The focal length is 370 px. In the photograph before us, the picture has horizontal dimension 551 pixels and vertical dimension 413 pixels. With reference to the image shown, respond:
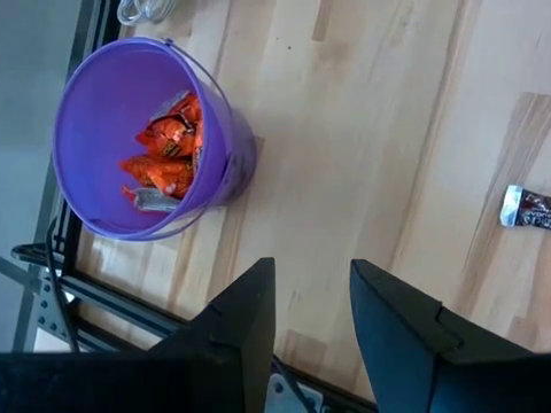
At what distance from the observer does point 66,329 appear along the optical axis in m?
0.423

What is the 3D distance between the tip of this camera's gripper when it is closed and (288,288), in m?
0.248

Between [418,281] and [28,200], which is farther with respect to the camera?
[28,200]

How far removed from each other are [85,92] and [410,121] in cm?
26.8

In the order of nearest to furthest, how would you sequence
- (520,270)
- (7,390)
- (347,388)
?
(7,390) < (520,270) < (347,388)

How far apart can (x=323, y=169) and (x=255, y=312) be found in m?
0.275

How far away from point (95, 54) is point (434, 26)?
26.7 centimetres

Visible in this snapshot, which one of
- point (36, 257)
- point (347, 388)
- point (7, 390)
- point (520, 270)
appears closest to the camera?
point (7, 390)

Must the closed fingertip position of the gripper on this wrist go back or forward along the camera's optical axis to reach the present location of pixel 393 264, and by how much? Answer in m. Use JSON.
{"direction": "forward", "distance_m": 0.206}

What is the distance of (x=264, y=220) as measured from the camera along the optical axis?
1.177ft

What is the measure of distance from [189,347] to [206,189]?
8.40 inches

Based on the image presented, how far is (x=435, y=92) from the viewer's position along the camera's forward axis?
0.301 metres

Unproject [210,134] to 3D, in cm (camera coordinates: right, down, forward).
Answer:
(-4.4, -4.8, 25.1)

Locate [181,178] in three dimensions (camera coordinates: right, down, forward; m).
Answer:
(-0.080, -0.024, 0.318)

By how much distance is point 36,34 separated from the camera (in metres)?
1.788

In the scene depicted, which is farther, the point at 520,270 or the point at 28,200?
the point at 28,200

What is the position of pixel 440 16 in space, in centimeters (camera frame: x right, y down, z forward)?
(13.4, -15.4, 29.9)

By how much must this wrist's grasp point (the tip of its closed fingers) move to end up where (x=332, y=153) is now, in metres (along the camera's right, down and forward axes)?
(0.039, -0.068, 0.224)

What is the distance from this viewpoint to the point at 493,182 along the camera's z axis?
286 millimetres

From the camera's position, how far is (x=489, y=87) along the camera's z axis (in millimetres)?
286

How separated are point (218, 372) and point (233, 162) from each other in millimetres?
264

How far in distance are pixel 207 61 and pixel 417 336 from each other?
370mm

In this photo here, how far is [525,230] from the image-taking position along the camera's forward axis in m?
0.278

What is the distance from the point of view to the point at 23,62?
1825mm

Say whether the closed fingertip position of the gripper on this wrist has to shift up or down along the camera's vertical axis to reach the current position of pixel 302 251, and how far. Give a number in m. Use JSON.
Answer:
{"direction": "down", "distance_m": 0.022}

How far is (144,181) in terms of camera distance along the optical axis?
0.346 m

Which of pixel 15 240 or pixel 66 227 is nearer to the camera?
pixel 66 227
